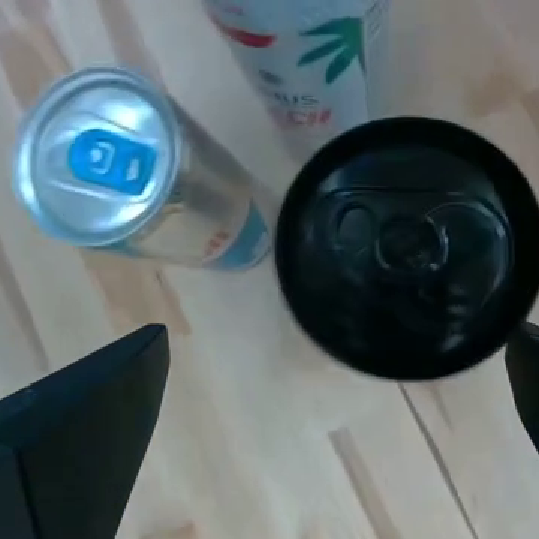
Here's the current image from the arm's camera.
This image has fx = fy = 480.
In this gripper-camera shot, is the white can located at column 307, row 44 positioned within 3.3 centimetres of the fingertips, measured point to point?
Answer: No
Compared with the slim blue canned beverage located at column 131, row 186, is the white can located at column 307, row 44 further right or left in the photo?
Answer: Right
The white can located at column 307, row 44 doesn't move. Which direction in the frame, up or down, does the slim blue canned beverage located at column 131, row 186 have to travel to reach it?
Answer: Up
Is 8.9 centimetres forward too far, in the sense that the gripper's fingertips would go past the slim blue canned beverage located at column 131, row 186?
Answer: Yes
